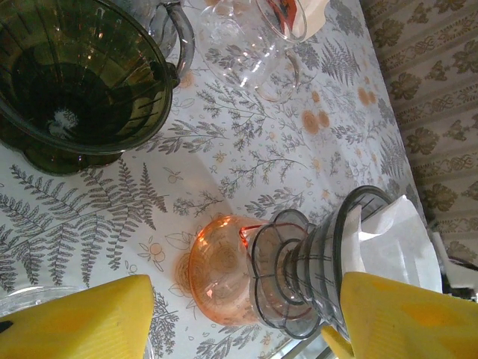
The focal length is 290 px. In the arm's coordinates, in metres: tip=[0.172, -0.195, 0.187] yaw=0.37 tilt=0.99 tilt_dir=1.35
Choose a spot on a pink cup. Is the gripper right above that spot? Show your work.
Pink cup: pixel (216, 269)
Going straight down, the gripper lands at: (100, 280)
Offset right in the image ≈ 0.107 m
Offset up in the image ≈ 0.009 m
Image right, in the arm's axes = (cos(yaw), sin(yaw)) = (cos(0.37), sin(0.37)) = (0.932, 0.362)
Image up, in the arm's axes = (-sin(yaw), cos(yaw)) = (-0.362, 0.932)
Move = offset right × image right + offset up × image up = 0.107 × (0.932, 0.362) + 0.009 × (-0.362, 0.932) = (0.096, 0.047) m
Target = tip + move = (0.172, -0.195) + (0.096, 0.047) = (0.268, -0.148) m
Length of the move = √(0.096² + 0.047²) = 0.107 m
Lined up (within 0.02 m)? 0.107 ≥ 0.02, so no
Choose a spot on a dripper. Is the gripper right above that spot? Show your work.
Dripper: pixel (310, 273)
Going straight down, the gripper lands at: (100, 280)
Offset right in the image ≈ 0.083 m
Offset up in the image ≈ 0.004 m
Image right, in the arm's axes = (cos(yaw), sin(yaw)) = (cos(0.37), sin(0.37)) = (0.932, 0.362)
Image up, in the arm's axes = (-sin(yaw), cos(yaw)) = (-0.362, 0.932)
Move = offset right × image right + offset up × image up = 0.083 × (0.932, 0.362) + 0.004 × (-0.362, 0.932) = (0.076, 0.034) m
Target = tip + move = (0.172, -0.195) + (0.076, 0.034) = (0.248, -0.161) m
Length of the move = √(0.076² + 0.034²) = 0.083 m
Lined up (within 0.02 m)? 0.083 ≥ 0.02, so no
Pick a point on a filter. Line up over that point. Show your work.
Filter: pixel (396, 243)
Going straight down, the gripper lands at: (100, 280)
Offset right in the image ≈ 0.155 m
Offset up in the image ≈ 0.024 m
Image right, in the arm's axes = (cos(yaw), sin(yaw)) = (cos(0.37), sin(0.37)) = (0.932, 0.362)
Image up, in the arm's axes = (-sin(yaw), cos(yaw)) = (-0.362, 0.932)
Move = offset right × image right + offset up × image up = 0.155 × (0.932, 0.362) + 0.024 × (-0.362, 0.932) = (0.136, 0.078) m
Target = tip + move = (0.172, -0.195) + (0.136, 0.078) = (0.308, -0.117) m
Length of the move = √(0.136² + 0.078²) = 0.157 m
Lined up to begin with (within 0.02 m)? 0.157 ≥ 0.02, so no
